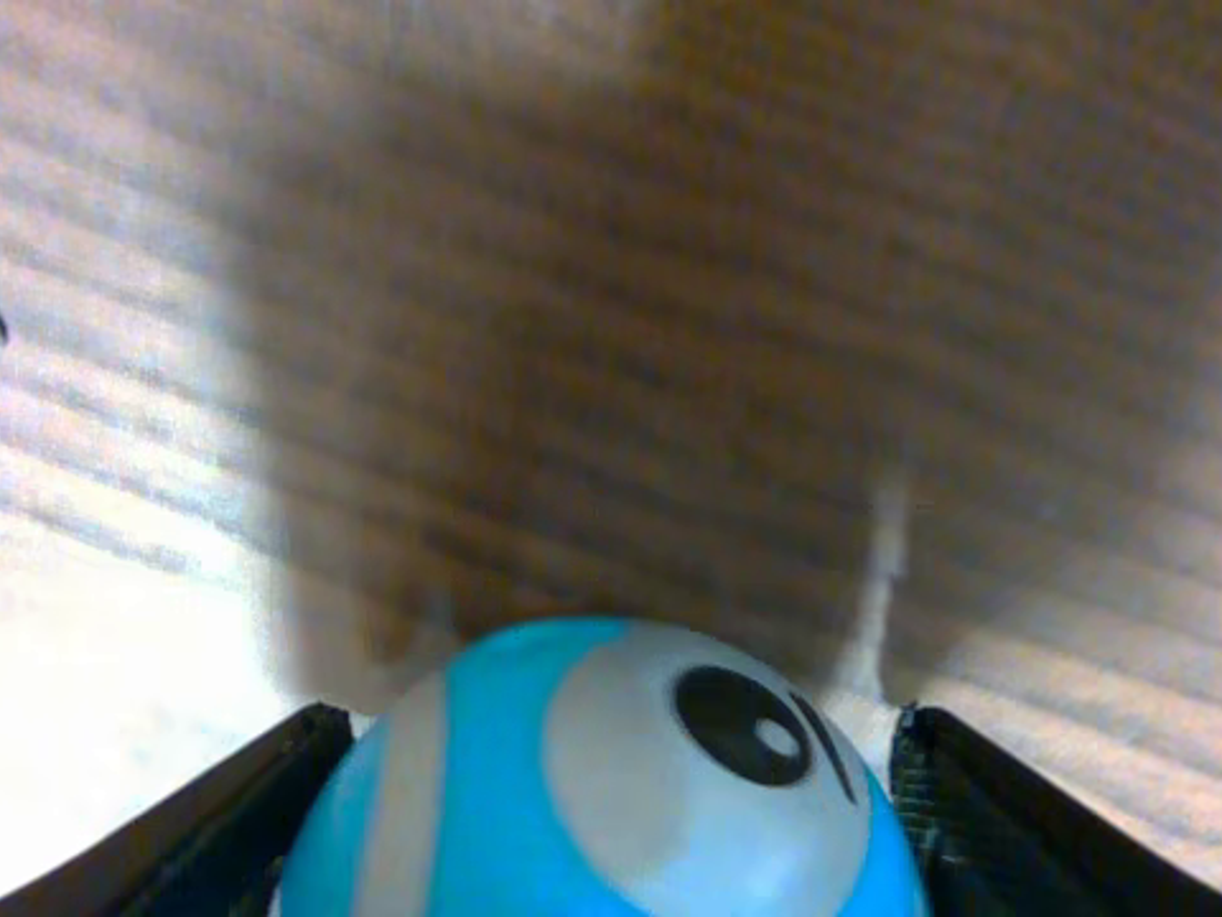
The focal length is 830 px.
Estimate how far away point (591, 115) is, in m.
0.078
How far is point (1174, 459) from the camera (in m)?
0.091
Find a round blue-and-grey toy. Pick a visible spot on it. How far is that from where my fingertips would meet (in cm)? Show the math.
Where the fingertips would meet: at (606, 752), depth: about 9.5 cm
Round blue-and-grey toy: at (604, 773), depth: about 6.6 cm
Forward = object depth - fingertip depth = 6.6 - 9.5 = -2.9 cm
Right of the fingertips: about 0.0 cm
Down from the fingertips: about -0.9 cm
Distance = sqrt(forward^2 + right^2 + down^2) = sqrt((-2.9)^2 + 0.0^2 + (-0.9)^2) = 3.0 cm
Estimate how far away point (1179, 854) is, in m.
0.114
